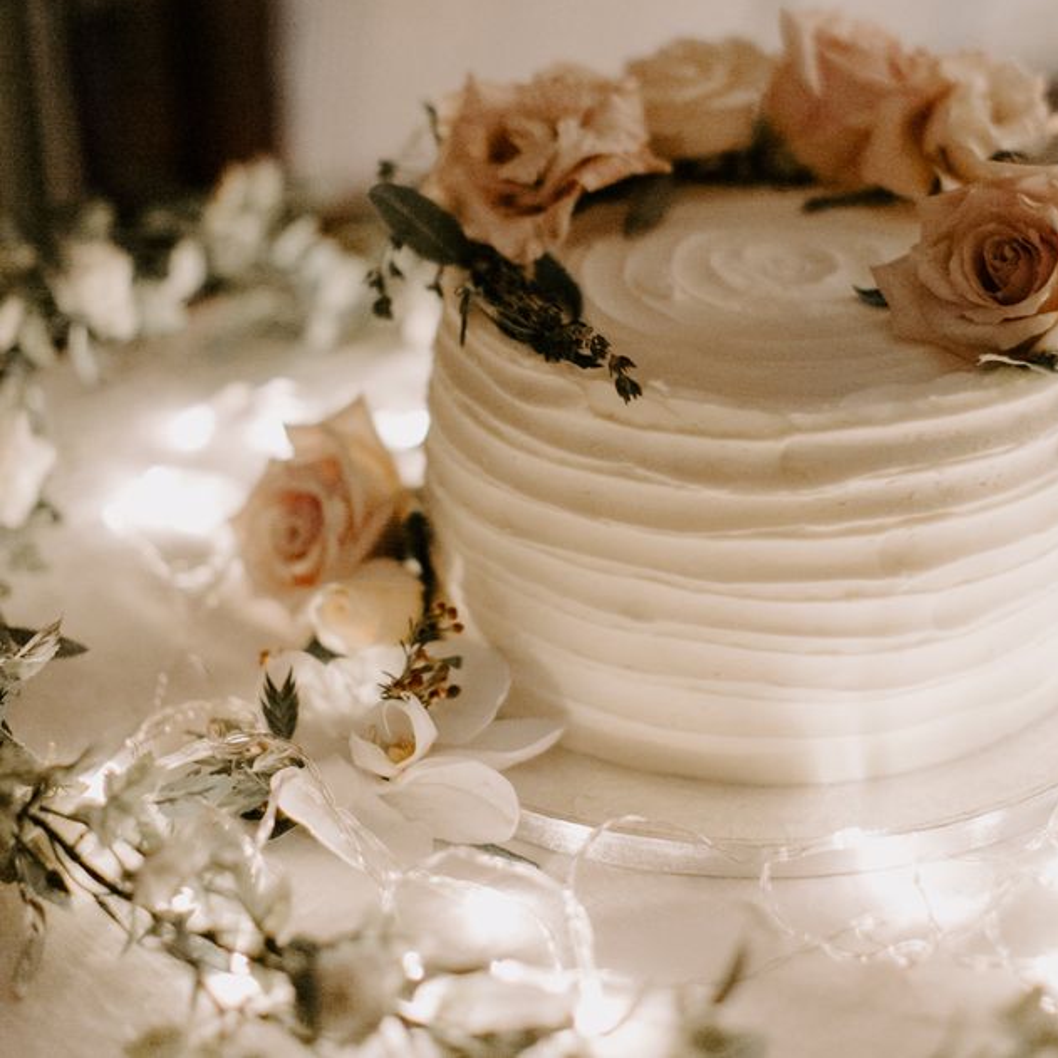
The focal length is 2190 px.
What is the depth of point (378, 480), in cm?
68.6
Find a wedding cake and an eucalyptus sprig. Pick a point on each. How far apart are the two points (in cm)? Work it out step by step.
Wedding cake: pixel (773, 404), depth ≈ 59.0 cm
Eucalyptus sprig: pixel (500, 285), depth ≈ 64.0 cm
Offset in the image plane ≈ 8.5 cm
Depth offset = 64.0 - 59.0 = 5.0 cm
Total distance = sqrt(offset in the image plane^2 + depth offset^2) = sqrt(8.5^2 + 5.0^2) = 9.9 cm
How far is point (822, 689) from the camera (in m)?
0.613
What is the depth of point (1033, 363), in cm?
60.7
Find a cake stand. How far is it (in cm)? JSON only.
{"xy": [876, 805], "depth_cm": 62.0}
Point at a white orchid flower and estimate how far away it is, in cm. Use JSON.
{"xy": [406, 753], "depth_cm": 61.4}
